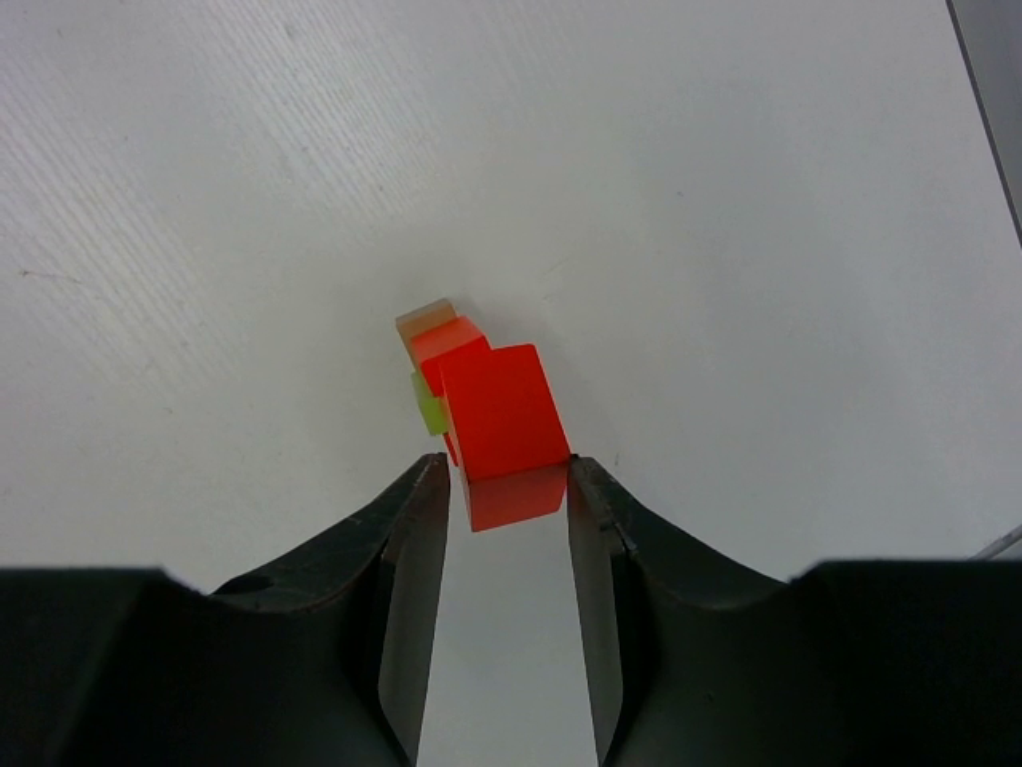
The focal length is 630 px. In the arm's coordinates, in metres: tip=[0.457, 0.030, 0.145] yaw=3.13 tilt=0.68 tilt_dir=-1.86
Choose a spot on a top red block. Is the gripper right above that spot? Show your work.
Top red block: pixel (503, 406)
Where the gripper would land: (505, 468)
Error right in the image ≈ 0.001 m
Error up in the image ≈ 0.014 m
Image right, in the arm's axes = (cos(yaw), sin(yaw)) = (cos(3.13), sin(3.13)) = (-1.000, 0.012)
Image up, in the arm's axes = (-sin(yaw), cos(yaw)) = (-0.012, -1.000)
Move = error right × image right + error up × image up = 0.001 × (-1.000, 0.012) + 0.014 × (-0.012, -1.000) = (-0.001, -0.014) m
Goal = tip + move = (0.457, 0.030) + (-0.001, -0.014) = (0.456, 0.016) m
Distance to move = √((-0.001)² + (-0.014)²) = 0.014 m
Lined up (within 0.02 m)? 0.014 < 0.02, so yes
